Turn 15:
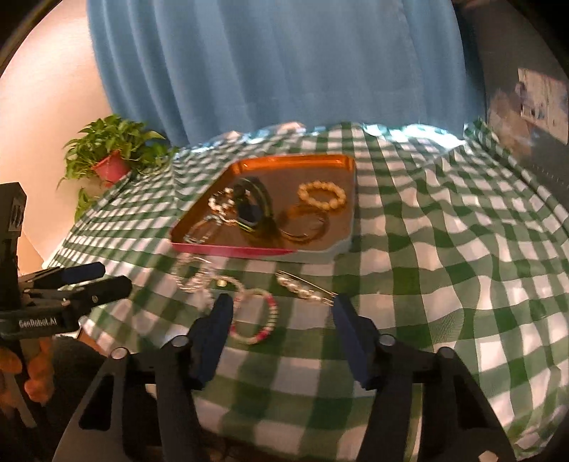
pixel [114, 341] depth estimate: 180 mm
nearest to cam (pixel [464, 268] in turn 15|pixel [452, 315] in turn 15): Pixel [452, 315] in turn 15
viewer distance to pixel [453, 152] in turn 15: 333 mm
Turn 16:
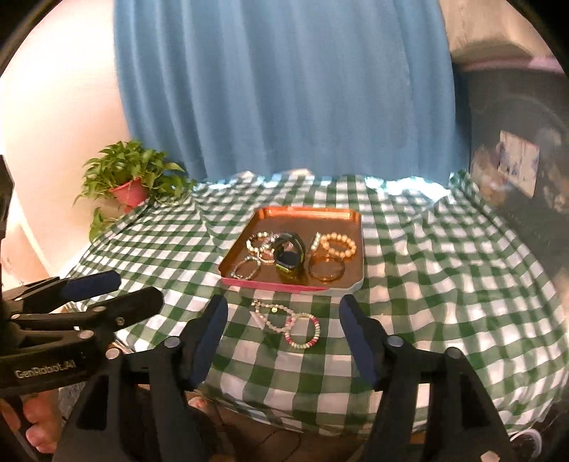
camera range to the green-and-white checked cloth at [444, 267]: 307 mm
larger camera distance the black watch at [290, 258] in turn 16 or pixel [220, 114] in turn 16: Pixel [220, 114] in turn 16
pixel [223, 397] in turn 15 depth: 131 mm
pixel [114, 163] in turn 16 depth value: 569 mm
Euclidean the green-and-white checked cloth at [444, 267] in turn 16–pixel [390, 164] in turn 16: 368 mm
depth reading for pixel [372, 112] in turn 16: 486 mm
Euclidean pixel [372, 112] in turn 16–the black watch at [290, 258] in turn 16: 458 mm
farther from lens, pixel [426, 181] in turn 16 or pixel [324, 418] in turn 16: Pixel [426, 181] in turn 16
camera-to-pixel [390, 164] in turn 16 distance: 556 mm
